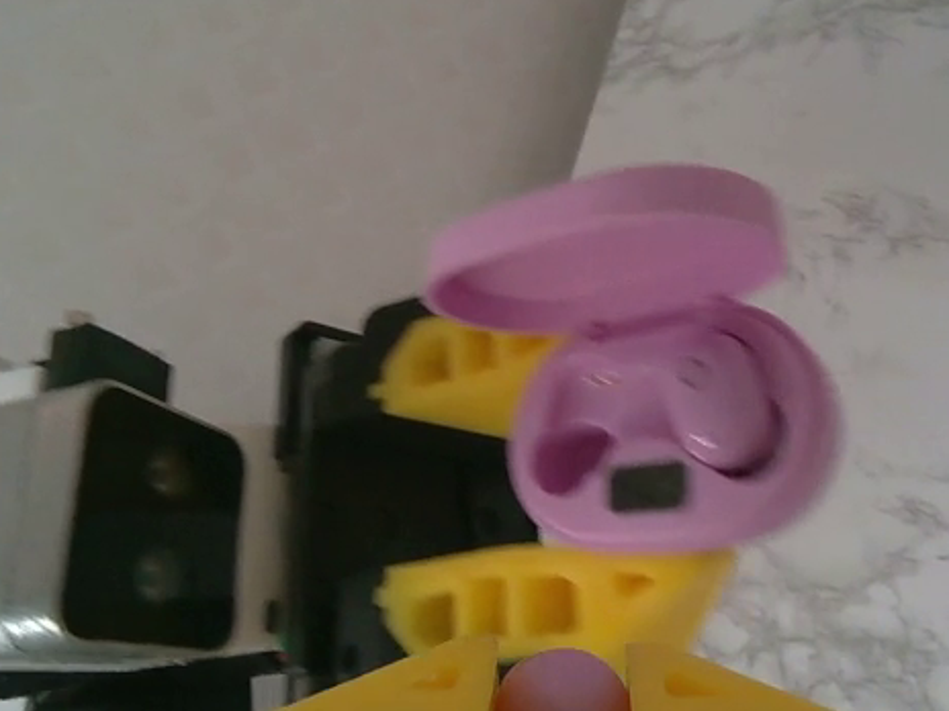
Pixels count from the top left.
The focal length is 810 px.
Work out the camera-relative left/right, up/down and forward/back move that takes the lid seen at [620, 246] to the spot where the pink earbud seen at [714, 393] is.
right: 1.4 centimetres, then down: 2.2 centimetres, then forward: 0.2 centimetres
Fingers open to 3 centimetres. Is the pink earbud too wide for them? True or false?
false
